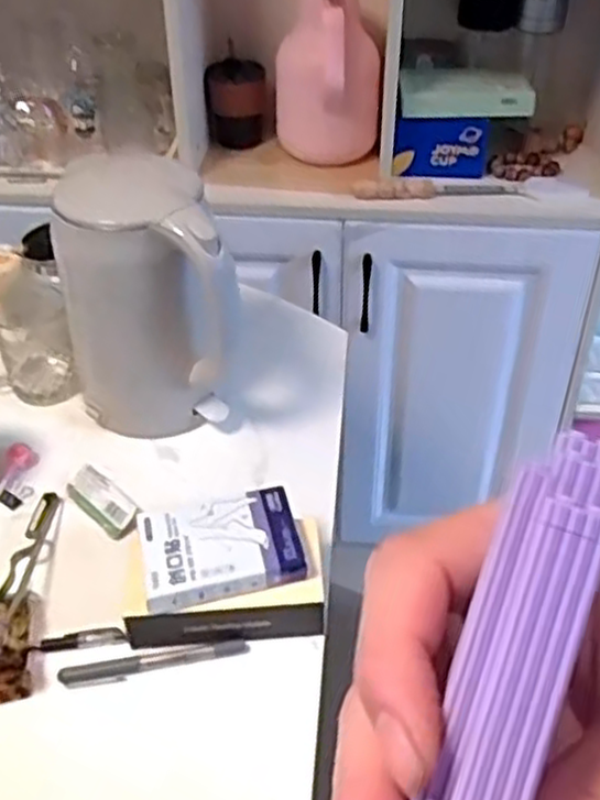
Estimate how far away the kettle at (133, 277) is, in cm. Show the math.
Edge pixels: (122, 152), (176, 436)
Physical span parallel to the image plane ≈ 26.6 cm
Apparent span = √((176 - 122)² + (436 - 152)²) = 289 px
Focal length ≈ 830 px
Depth = focal length × physical span / apparent span = 830 × 26.6 / 289 = 76.4 cm
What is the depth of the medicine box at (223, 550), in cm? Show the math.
Edge pixels: (143, 565), (299, 532)
Physical span parallel to the image plane ≈ 12.5 cm
Apparent span = √((299 - 143)² + (565 - 532)²) = 159 px
Depth = focal length × physical span / apparent span = 830 × 12.5 / 159 = 65.3 cm
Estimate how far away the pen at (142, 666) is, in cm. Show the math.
Edge pixels: (57, 680), (249, 647)
Physical span parallel to the image plane ≈ 14.9 cm
Apparent span = √((249 - 57)² + (680 - 647)²) = 195 px
Depth = focal length × physical span / apparent span = 830 × 14.9 / 195 = 63.4 cm
